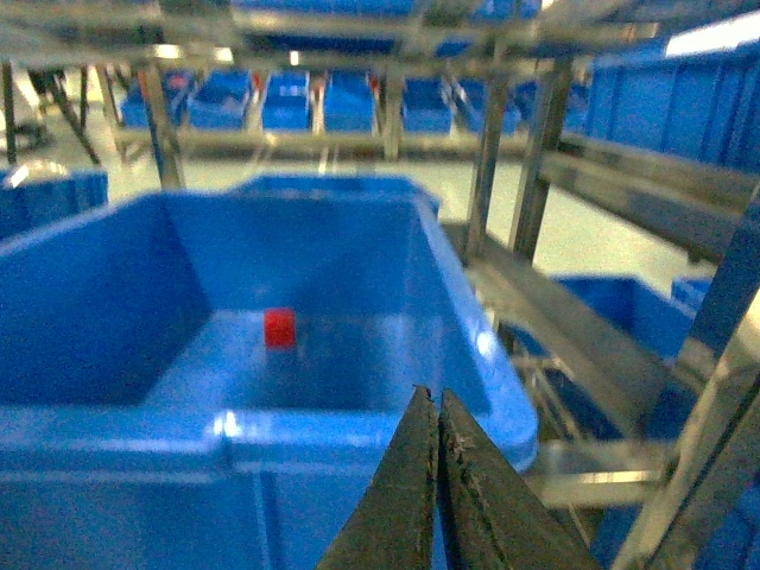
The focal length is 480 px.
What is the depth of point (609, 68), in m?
0.920
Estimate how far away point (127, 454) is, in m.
0.160
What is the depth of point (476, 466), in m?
0.075
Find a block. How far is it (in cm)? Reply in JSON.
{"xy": [279, 327], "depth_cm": 56.2}
